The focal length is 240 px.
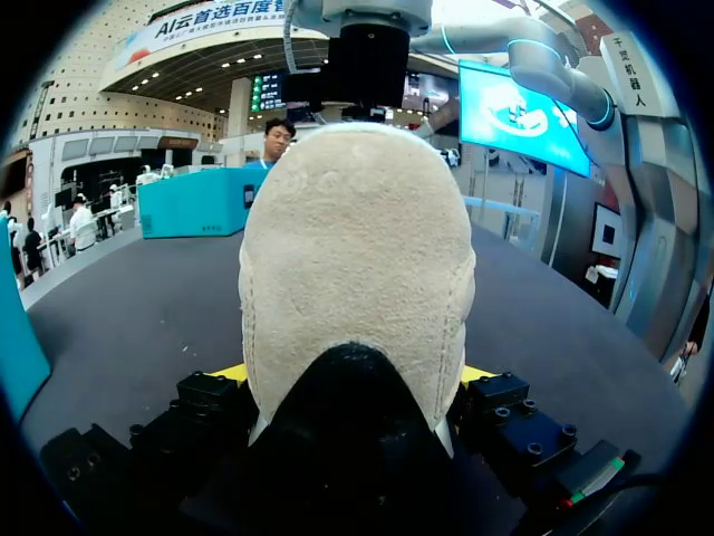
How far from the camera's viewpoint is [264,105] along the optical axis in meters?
5.137

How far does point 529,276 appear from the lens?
296 mm

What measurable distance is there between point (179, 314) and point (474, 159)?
5.199 m

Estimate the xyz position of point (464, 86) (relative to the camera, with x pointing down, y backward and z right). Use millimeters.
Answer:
(-1203, -1036, 707)

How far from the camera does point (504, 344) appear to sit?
15.8cm

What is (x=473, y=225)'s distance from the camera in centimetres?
65.2

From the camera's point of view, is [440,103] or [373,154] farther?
[440,103]

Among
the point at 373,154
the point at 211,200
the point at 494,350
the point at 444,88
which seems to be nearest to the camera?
the point at 373,154

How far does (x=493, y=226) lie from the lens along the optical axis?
125.67 inches

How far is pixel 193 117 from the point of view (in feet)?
16.133

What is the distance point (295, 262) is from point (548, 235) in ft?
6.630

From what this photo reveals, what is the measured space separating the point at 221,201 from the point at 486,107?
5.176ft

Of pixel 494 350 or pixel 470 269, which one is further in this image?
pixel 494 350

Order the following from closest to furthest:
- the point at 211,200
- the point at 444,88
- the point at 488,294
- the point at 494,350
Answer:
the point at 494,350 → the point at 488,294 → the point at 211,200 → the point at 444,88

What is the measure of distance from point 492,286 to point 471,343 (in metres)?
0.132

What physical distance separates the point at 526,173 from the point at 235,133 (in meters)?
7.274

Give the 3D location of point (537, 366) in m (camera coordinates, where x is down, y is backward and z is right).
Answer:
(0.071, -0.129, 0.138)

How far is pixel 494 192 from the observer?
3528 millimetres

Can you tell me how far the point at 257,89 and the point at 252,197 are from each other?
723.9cm

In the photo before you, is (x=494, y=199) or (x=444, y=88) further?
(x=444, y=88)

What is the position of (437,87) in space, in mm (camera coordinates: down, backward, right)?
(-4941, -4539, 2211)

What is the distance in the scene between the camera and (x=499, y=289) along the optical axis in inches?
9.86

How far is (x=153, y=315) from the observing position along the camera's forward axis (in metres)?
0.164
